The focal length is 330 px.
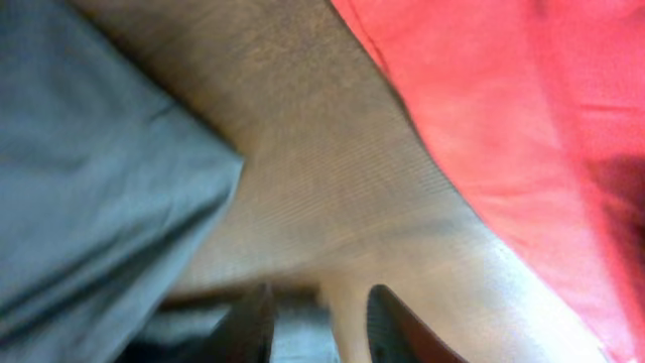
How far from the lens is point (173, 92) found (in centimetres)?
18.3

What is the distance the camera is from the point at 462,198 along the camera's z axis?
0.588 ft

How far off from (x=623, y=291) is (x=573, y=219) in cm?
5.4

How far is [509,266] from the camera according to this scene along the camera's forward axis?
19.0cm

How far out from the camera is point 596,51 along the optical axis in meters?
0.125

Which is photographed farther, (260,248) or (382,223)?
(260,248)

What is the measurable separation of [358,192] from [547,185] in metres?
0.093

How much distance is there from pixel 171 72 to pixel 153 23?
0.025 meters

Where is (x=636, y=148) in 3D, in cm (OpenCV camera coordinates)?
(13.2, -1.3, 13.5)

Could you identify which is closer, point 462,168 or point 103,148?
point 462,168

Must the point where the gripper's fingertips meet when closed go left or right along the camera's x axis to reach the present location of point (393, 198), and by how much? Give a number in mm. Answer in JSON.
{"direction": "right", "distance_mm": 42}

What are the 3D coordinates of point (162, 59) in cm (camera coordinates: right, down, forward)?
(-8.6, -6.6, 17.7)

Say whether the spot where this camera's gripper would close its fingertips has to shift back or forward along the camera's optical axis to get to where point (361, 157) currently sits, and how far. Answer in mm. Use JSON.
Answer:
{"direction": "forward", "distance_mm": 85}

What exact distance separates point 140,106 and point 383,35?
0.469 feet

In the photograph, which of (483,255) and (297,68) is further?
(483,255)

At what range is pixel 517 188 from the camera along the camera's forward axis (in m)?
0.159

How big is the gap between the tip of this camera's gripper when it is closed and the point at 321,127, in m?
0.104

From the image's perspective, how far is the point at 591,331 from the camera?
0.197 m

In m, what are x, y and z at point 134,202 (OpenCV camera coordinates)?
(-0.122, 0.014, 0.214)

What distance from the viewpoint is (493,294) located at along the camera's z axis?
19.9 cm

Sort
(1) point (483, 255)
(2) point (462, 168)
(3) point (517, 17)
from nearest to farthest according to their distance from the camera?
1. (3) point (517, 17)
2. (2) point (462, 168)
3. (1) point (483, 255)

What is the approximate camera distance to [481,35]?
134 millimetres

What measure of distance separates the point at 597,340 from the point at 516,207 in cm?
11.6

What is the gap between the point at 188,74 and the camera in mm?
178

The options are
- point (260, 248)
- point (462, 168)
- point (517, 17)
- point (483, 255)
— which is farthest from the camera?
point (260, 248)

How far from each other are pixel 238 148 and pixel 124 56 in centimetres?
8.0

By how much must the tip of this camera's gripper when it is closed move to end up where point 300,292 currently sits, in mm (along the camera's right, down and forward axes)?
(-12, 41, 126)
